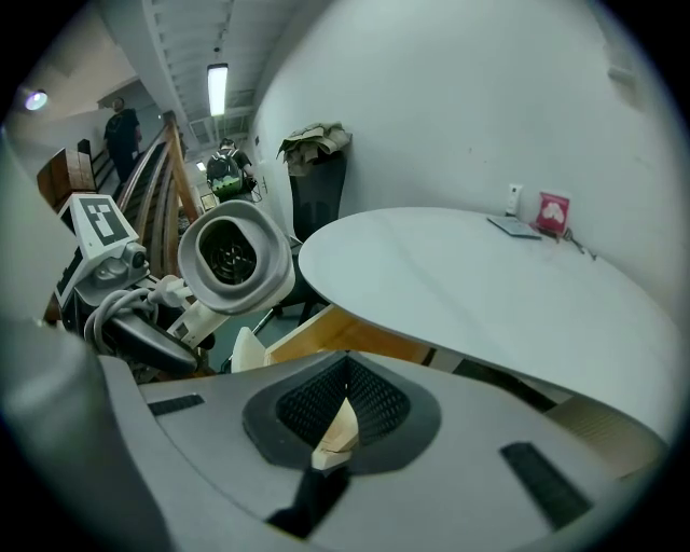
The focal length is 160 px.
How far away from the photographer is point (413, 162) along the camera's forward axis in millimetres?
585

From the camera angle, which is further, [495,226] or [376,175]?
[376,175]

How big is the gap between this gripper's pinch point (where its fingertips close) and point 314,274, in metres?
0.163

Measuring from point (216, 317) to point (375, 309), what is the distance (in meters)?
0.160

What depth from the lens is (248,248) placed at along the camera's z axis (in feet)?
0.283

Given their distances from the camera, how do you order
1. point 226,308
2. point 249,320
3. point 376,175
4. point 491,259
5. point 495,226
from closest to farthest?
point 226,308, point 491,259, point 495,226, point 376,175, point 249,320

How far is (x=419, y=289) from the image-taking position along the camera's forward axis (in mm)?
198

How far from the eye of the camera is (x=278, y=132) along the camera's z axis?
4.737 ft

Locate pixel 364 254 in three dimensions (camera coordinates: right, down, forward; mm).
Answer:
(30, -32, 291)

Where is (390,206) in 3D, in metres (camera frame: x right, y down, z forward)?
(0.217, -0.339, 0.787)

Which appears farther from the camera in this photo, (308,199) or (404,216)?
(308,199)

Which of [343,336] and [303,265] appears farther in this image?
[343,336]

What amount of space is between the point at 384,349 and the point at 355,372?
0.298 meters

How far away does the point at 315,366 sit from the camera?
8.6 cm

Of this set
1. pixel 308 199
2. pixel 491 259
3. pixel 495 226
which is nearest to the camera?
pixel 491 259

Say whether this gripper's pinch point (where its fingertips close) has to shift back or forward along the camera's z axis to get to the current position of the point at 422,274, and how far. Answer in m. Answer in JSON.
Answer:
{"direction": "forward", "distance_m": 0.116}

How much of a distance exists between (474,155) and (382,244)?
0.495 m

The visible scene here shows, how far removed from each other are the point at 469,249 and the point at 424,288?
0.540ft

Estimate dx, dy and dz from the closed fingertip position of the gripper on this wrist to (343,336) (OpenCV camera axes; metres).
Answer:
(-0.005, 0.111, 0.298)

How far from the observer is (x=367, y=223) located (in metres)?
0.442

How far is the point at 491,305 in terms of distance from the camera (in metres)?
0.155

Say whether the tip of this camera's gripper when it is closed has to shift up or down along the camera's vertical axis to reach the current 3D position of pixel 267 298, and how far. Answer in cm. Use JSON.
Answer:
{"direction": "up", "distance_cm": 3.9}

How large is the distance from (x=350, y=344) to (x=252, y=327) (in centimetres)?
109.4

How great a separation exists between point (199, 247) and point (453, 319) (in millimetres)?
217

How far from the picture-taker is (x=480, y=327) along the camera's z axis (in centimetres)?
13.6

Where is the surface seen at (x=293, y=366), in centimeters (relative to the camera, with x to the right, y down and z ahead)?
(-3.1, 5.4, 8.5)

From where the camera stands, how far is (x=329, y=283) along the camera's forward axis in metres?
0.230
